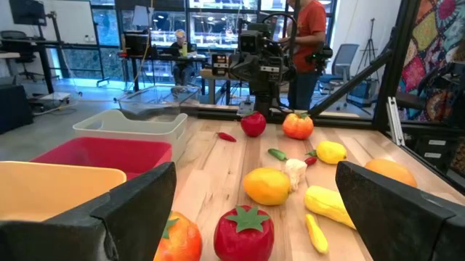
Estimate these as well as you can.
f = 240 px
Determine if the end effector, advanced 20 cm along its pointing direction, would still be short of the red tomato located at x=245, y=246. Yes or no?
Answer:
no
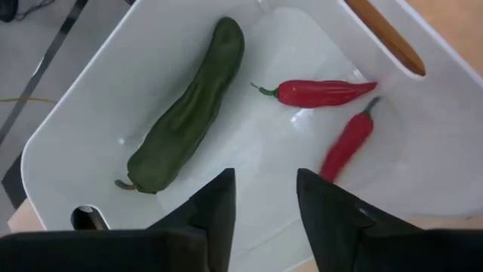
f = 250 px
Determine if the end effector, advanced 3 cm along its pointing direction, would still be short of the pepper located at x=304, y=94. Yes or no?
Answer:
yes
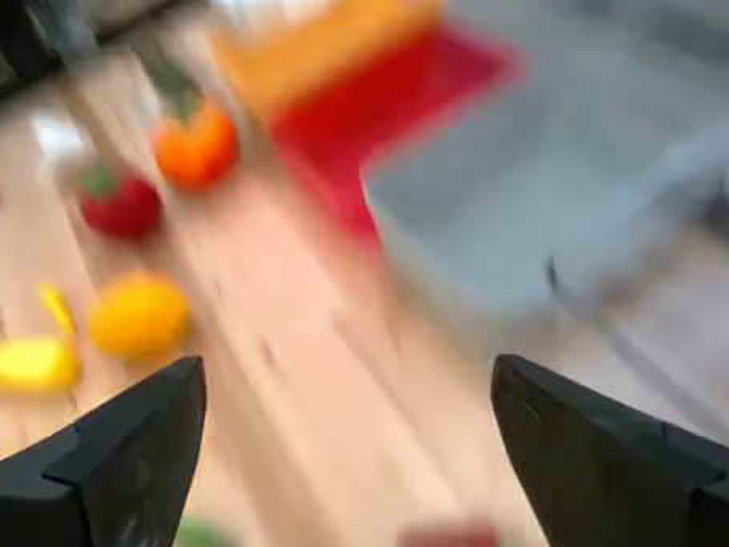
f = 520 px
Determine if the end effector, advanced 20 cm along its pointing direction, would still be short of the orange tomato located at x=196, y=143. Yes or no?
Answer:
yes
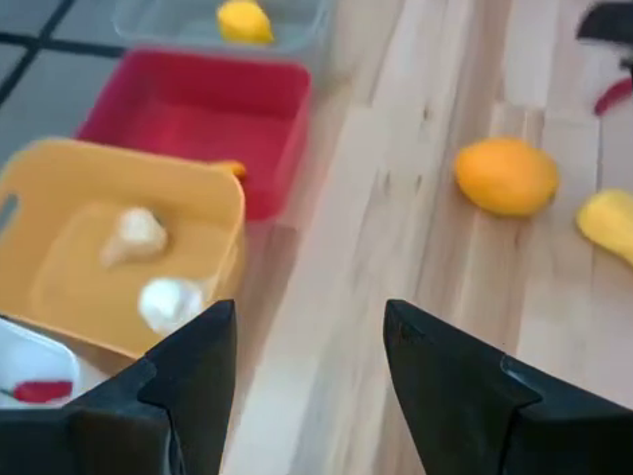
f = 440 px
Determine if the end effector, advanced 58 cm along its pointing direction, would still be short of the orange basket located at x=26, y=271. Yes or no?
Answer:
no
